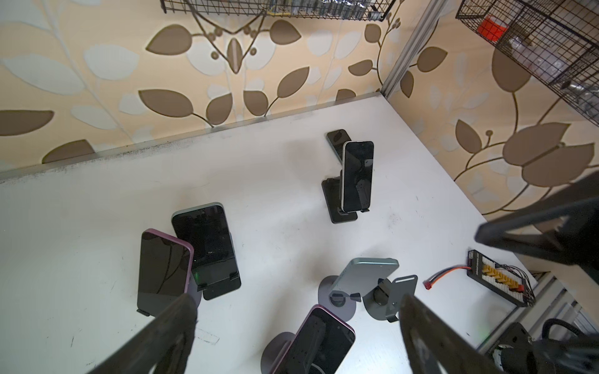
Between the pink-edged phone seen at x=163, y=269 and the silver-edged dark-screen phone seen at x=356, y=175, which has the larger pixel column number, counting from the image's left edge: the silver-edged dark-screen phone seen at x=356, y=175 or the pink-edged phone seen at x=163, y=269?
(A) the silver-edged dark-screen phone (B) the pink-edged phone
A
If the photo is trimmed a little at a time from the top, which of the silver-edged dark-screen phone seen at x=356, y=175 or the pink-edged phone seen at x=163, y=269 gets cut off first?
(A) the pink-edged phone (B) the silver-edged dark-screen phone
B
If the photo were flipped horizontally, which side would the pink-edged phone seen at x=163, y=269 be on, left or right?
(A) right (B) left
A
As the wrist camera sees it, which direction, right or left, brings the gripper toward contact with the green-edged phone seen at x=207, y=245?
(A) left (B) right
A
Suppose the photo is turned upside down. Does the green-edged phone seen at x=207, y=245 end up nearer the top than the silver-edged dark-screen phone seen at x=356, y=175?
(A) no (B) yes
B
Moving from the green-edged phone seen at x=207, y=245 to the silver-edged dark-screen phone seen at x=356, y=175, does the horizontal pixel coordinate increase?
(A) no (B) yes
B
